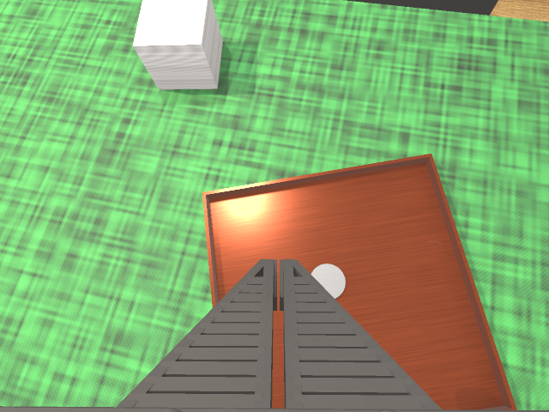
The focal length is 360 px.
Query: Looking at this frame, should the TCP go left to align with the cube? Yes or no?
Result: yes
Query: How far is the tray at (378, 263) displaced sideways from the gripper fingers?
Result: right 2.6 inches
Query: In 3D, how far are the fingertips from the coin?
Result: about 5.2 inches
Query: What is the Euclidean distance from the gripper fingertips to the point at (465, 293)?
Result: about 6.8 inches
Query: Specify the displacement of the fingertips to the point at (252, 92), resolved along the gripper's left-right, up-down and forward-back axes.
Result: left 0.8 inches / up 0.1 inches / forward 8.5 inches
